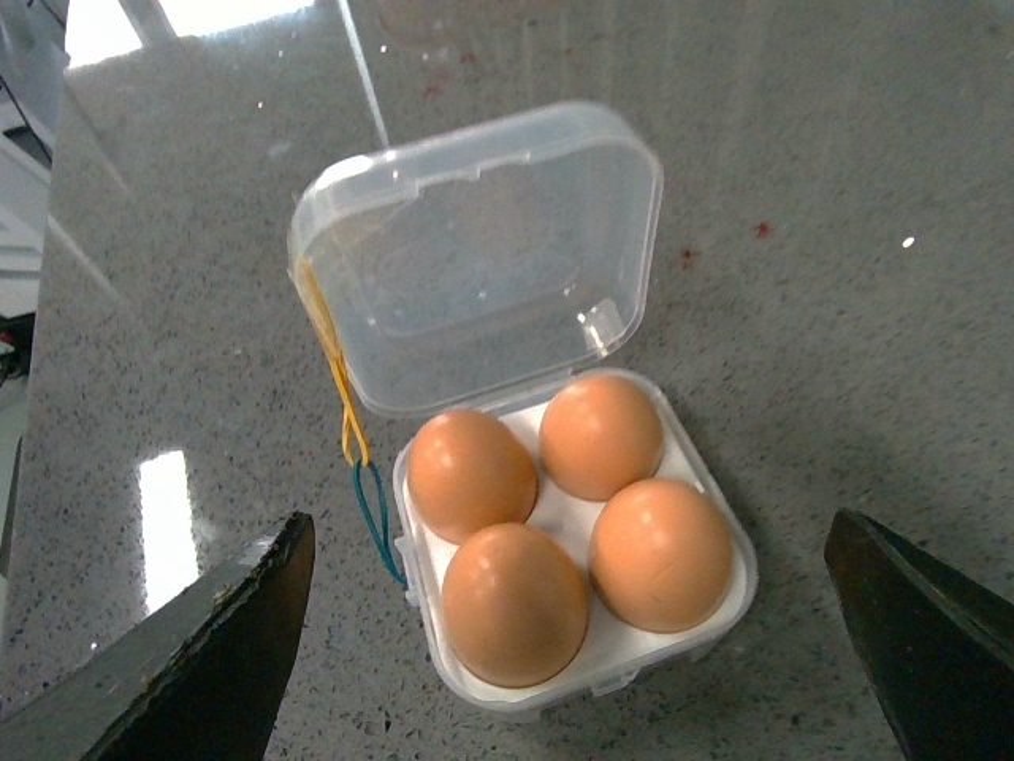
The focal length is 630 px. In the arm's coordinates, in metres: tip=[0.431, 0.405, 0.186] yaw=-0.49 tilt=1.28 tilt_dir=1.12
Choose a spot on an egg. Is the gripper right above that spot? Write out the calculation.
Egg: at (659, 554)
Where the gripper would land: (579, 745)
Error right in the picture ≈ 0.026 m
Error up in the picture ≈ 0.034 m
Picture right, in the arm's axes = (cos(yaw), sin(yaw)) = (cos(-0.49), sin(-0.49)) = (0.882, -0.471)
Picture up, in the arm's axes = (-sin(yaw), cos(yaw)) = (0.471, 0.882)
Move = error right × picture right + error up × picture up = 0.026 × (0.882, -0.471) + 0.034 × (0.471, 0.882) = (0.039, 0.018) m
New position = tip + move = (0.431, 0.405) + (0.039, 0.018) = (0.470, 0.423) m
Distance to move = √(0.039² + 0.018²) = 0.043 m
Lined up (within 0.02 m)? 0.043 ≥ 0.02, so no
